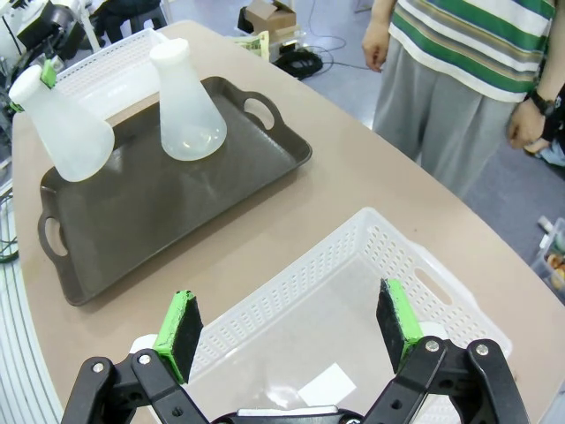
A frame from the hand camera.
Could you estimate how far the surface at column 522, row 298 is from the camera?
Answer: 32.6 centimeters.
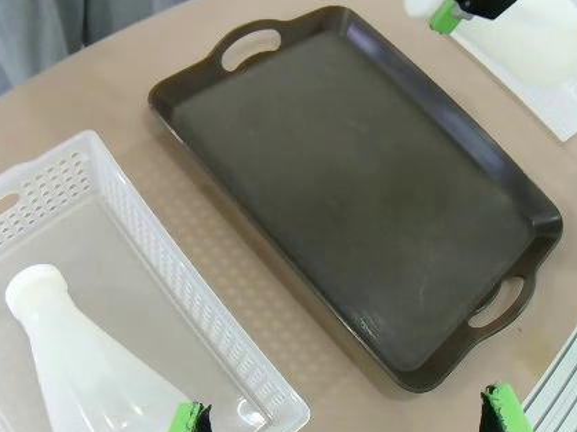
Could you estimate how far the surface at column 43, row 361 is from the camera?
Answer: 31.5 centimeters.
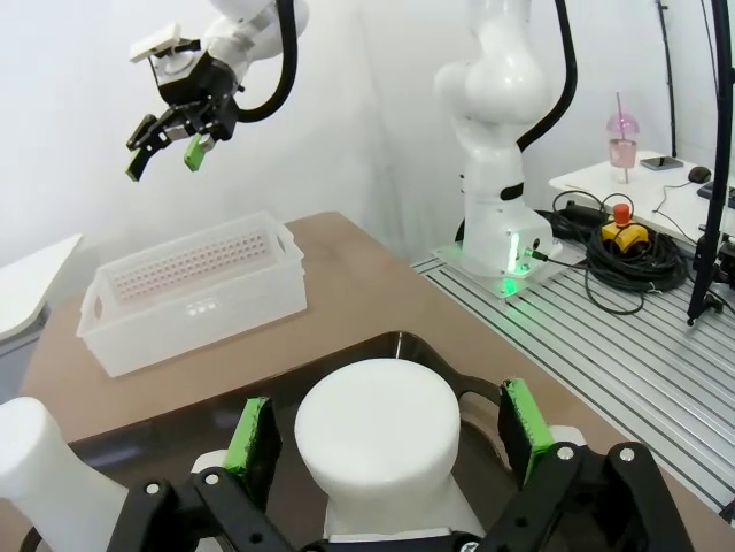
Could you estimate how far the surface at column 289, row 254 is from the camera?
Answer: 50.7 centimeters.
